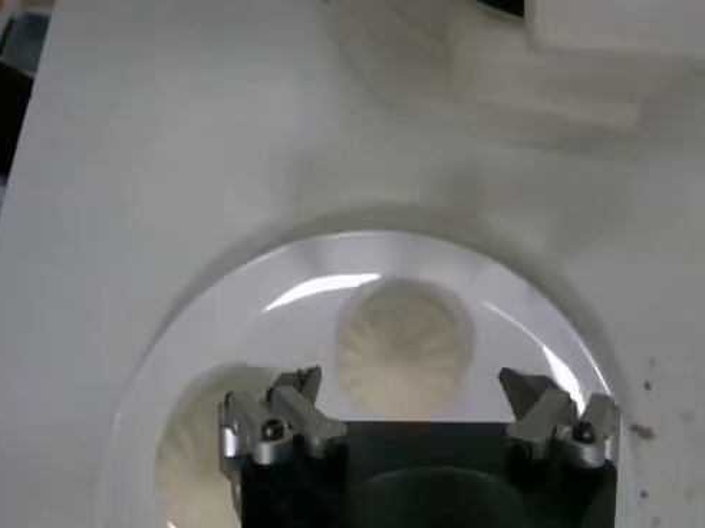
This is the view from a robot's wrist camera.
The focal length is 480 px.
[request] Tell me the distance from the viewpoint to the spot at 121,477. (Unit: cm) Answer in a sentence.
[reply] Along the camera's viewing axis, the spot at 121,477 is 28.2cm out.
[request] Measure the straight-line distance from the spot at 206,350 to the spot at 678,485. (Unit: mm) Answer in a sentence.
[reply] The direct distance between the spot at 206,350 and the spot at 678,485 works out to 306mm.
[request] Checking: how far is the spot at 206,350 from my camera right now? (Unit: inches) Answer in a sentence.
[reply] Measured from the camera, the spot at 206,350 is 11.6in away.
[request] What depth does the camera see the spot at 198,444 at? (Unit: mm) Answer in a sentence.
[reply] The distance between the lens and the spot at 198,444 is 255mm.
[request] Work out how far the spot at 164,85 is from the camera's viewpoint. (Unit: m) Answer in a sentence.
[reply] The camera sees the spot at 164,85 at a depth of 0.342m.
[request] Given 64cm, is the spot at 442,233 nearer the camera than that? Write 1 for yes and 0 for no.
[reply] 1
